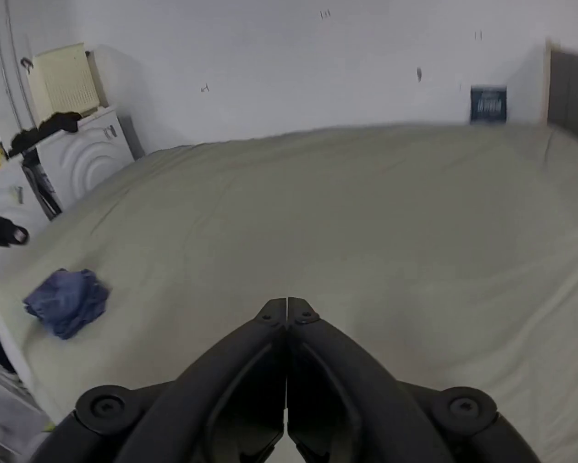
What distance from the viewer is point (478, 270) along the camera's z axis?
340 mm

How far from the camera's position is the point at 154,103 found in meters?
1.233

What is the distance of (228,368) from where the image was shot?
69mm

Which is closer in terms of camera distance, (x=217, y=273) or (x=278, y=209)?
(x=217, y=273)

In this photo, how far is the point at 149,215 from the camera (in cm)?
69.6

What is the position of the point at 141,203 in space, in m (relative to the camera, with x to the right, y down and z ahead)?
(-0.491, -0.079, 0.776)

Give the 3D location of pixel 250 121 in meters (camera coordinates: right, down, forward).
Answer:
(-0.188, -0.523, 1.160)

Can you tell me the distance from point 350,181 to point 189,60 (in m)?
1.032

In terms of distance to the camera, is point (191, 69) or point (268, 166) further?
point (191, 69)

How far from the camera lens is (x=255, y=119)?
1.142 metres

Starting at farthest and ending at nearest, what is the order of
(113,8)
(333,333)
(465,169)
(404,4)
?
(113,8)
(404,4)
(465,169)
(333,333)

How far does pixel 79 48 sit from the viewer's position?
3.153ft

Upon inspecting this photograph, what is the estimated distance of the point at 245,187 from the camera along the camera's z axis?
71.2 cm

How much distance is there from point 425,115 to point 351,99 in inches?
12.79

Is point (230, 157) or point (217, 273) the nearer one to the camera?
point (217, 273)

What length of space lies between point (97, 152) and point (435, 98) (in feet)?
5.502

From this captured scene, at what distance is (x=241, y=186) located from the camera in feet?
2.371

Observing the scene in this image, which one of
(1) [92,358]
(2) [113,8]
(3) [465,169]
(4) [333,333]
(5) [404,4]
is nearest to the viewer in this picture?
(4) [333,333]

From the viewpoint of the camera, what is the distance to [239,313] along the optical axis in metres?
0.390

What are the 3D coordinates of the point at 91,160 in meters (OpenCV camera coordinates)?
(-1.054, -0.335, 1.092)

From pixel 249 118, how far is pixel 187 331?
3.408 ft

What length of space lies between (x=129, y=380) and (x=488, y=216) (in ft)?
2.224

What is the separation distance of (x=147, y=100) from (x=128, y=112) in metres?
0.216
